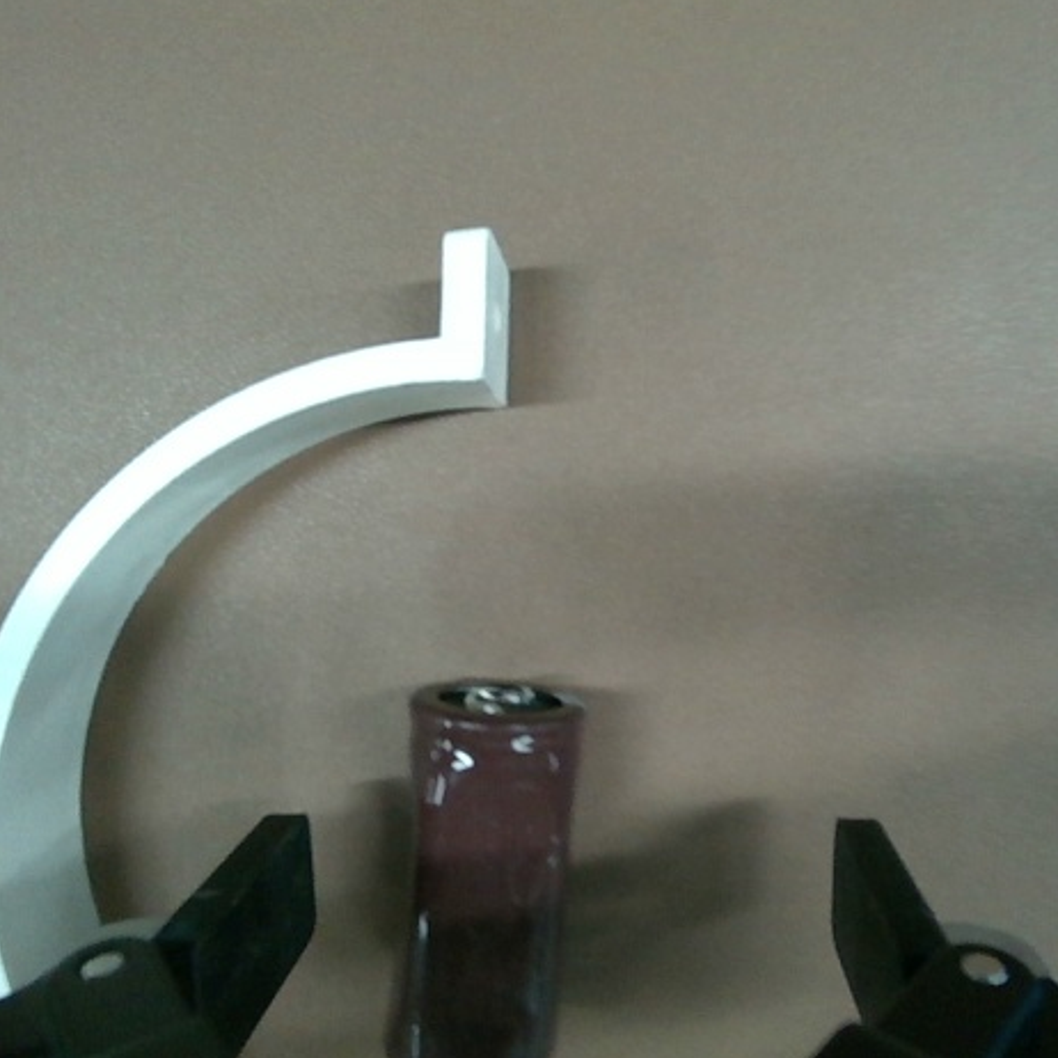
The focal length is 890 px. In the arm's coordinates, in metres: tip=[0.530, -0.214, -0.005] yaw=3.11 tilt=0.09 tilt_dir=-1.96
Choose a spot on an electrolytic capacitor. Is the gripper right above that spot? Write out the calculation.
Electrolytic capacitor: at (491, 866)
Going straight down, the gripper lands at: (572, 867)
Offset right in the picture ≈ -0.012 m
Offset up in the picture ≈ 0.009 m
Picture right, in the arm's axes = (cos(yaw), sin(yaw)) = (cos(3.11), sin(3.11)) = (-1.000, 0.032)
Picture up, in the arm's axes = (-sin(yaw), cos(yaw)) = (-0.032, -1.000)
Move = offset right * picture right + offset up * picture up = -0.012 * (-1.000, 0.032) + 0.009 * (-0.032, -1.000) = (0.012, -0.009) m
Target = tip + move = (0.530, -0.214) + (0.012, -0.009) = (0.542, -0.223) m
Length of the move = sqrt(0.012^2 + (-0.009)^2) = 0.015 m
Lined up (within 0.02 m)? 0.015 < 0.02, so yes
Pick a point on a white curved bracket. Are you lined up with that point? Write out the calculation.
White curved bracket: at (140, 569)
Going straight down, the gripper lands at: (572, 867)
Offset right in the picture ≈ -0.074 m
Offset up in the picture ≈ 0.058 m
Picture right, in the arm's axes = (cos(yaw), sin(yaw)) = (cos(3.11), sin(3.11)) = (-1.000, 0.032)
Picture up, in the arm's axes = (-sin(yaw), cos(yaw)) = (-0.032, -1.000)
Move = offset right * picture right + offset up * picture up = -0.074 * (-1.000, 0.032) + 0.058 * (-0.032, -1.000) = (0.072, -0.060) m
Target = tip + move = (0.530, -0.214) + (0.072, -0.060) = (0.602, -0.274) m
Length of the move = sqrt(0.072^2 + (-0.060)^2) = 0.094 m
Lined up (within 0.02 m)? 0.094 >= 0.02, so no
